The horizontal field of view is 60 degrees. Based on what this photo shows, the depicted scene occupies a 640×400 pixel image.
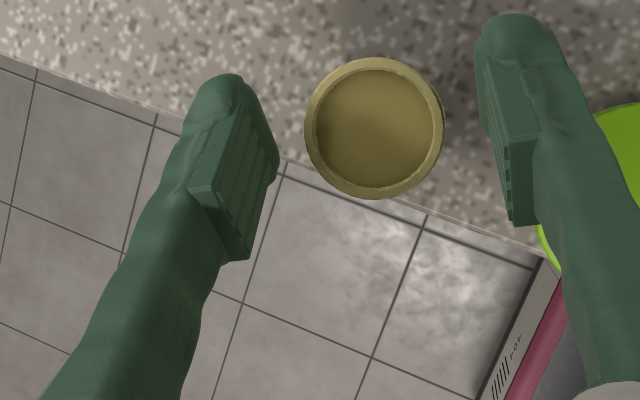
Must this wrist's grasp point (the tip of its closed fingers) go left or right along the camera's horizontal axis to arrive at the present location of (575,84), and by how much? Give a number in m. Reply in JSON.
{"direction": "right", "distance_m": 0.035}

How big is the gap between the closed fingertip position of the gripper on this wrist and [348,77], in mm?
9

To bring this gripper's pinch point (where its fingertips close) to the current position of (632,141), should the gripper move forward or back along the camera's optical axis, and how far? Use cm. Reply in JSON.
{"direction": "forward", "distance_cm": 4.5}

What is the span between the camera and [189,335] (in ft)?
0.324

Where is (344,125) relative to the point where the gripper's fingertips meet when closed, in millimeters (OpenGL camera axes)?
(-6, -4, -4)

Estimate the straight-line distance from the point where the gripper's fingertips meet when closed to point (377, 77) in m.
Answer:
0.007

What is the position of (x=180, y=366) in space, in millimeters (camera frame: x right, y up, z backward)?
(-24, -29, -95)

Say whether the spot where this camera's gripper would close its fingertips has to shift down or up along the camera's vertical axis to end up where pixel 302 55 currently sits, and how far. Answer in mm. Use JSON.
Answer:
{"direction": "up", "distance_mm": 31}

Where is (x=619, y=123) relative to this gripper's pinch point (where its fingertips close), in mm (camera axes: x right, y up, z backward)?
(85, 2, -45)

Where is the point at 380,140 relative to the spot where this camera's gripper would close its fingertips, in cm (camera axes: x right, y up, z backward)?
(0.3, -0.8, -0.3)

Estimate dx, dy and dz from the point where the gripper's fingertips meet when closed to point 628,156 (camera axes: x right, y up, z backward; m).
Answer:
(0.089, -0.009, -0.046)

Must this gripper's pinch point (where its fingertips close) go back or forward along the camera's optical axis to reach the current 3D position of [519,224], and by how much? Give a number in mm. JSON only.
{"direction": "back", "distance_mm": 28}

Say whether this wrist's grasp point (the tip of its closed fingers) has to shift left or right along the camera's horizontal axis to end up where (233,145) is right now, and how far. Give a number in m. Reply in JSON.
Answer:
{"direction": "left", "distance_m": 0.030}

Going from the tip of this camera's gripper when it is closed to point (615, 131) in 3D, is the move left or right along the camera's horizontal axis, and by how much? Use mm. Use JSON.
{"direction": "right", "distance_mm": 84}

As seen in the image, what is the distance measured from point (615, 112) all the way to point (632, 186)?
25 mm

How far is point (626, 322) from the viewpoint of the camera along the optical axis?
0.211 ft

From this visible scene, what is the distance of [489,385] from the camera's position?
100.1 centimetres

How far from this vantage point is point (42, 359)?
4.427ft
